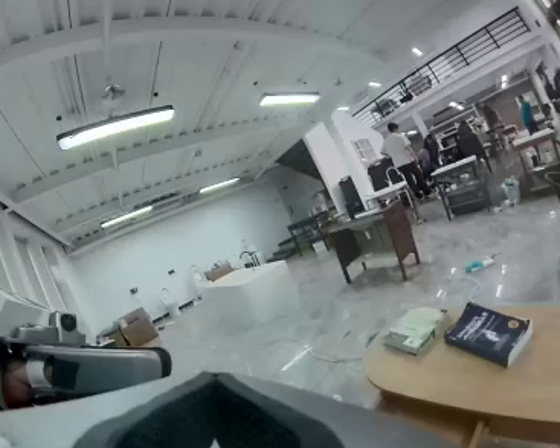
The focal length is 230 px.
Q: What's the z-distance of point <278, 180> from the camera, in meters? Leave out the unit.
A: 5.70
Q: What's the z-distance of point <3, 238> from the camera, in meters? Leave out the unit.
A: 1.48
Q: What's the z-distance of point <273, 265> from the camera, in meters? Leave out the unit.
A: 3.02
Q: What's the z-distance of point <414, 351> from the camera, in meters? Leave out the unit.
A: 0.73
Q: What's the z-distance of point <270, 60> from the camera, in meters? Leave out the unit.
A: 2.70
